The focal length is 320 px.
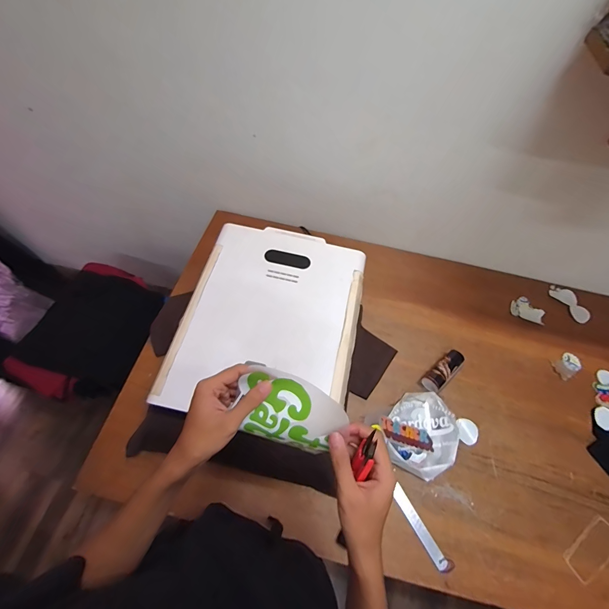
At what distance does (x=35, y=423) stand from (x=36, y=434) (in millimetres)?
46

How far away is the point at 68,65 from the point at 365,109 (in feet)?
3.532

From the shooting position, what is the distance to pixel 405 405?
0.822 m

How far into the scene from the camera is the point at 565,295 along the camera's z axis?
41.38 inches

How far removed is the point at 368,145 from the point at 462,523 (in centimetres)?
103.6

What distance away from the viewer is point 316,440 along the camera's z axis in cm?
37.1

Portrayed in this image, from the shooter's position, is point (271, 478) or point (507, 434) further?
point (507, 434)

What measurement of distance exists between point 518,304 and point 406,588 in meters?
1.208

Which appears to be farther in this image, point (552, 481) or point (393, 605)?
point (393, 605)

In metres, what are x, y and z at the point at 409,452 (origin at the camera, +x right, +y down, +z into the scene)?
(0.256, 0.363, 0.780)

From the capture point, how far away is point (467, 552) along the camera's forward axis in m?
0.704

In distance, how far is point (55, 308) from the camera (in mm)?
1161

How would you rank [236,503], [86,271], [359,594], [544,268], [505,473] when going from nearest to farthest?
[359,594]
[236,503]
[505,473]
[544,268]
[86,271]

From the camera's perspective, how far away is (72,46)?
1071 mm

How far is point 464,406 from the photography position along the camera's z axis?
86.3 centimetres

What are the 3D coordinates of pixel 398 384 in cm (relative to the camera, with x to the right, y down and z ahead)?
(25.8, 22.0, 87.6)

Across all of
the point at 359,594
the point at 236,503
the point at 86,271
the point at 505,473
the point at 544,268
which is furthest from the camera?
the point at 86,271

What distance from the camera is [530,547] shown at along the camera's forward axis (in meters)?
0.722

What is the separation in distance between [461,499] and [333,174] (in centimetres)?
99.5

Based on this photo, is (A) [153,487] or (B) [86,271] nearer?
(A) [153,487]

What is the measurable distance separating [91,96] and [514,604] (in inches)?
79.76

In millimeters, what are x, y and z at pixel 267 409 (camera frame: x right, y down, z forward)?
(-43, 122, 372)

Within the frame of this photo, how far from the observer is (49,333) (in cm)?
117.4
